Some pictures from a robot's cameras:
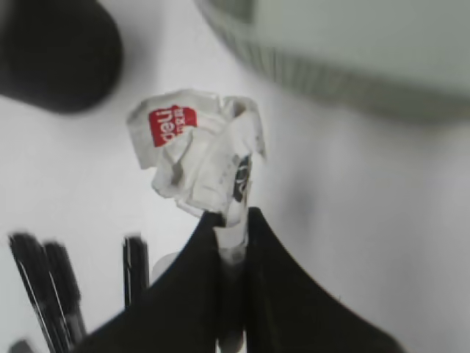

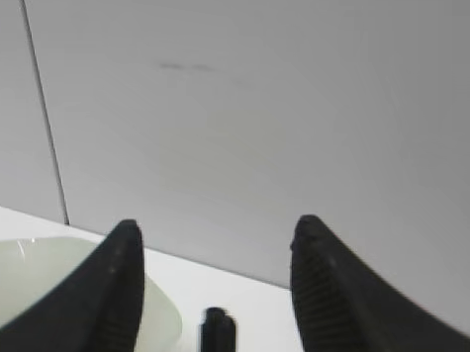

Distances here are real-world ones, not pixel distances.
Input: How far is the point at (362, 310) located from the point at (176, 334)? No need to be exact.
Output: 296 mm.
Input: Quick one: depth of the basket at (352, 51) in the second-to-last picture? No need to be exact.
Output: 213 mm.
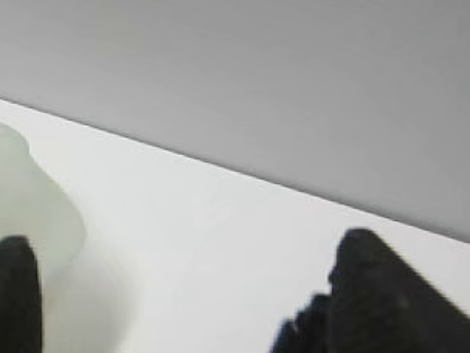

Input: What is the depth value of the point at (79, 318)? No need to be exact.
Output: 327 mm.
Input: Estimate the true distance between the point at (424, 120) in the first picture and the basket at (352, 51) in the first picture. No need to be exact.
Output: 61 mm.
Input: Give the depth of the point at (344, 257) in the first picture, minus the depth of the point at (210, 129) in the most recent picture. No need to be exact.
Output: -197 mm.
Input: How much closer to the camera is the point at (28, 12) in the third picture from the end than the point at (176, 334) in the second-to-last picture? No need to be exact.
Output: 205 mm.
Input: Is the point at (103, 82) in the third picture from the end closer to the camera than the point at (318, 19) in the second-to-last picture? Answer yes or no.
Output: Yes.
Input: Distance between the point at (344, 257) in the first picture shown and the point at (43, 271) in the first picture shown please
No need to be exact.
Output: 189 mm.
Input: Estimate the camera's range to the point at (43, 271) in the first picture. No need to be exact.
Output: 227 mm.
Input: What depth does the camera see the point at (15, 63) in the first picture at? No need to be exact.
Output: 160 mm.
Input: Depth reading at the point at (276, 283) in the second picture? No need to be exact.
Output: 428 mm.
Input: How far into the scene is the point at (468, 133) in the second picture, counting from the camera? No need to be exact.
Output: 313 mm.
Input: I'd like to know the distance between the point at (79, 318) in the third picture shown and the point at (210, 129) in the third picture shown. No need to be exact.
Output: 139 mm.
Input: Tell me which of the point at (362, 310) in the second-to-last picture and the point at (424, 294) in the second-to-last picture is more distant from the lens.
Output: The point at (424, 294) in the second-to-last picture.
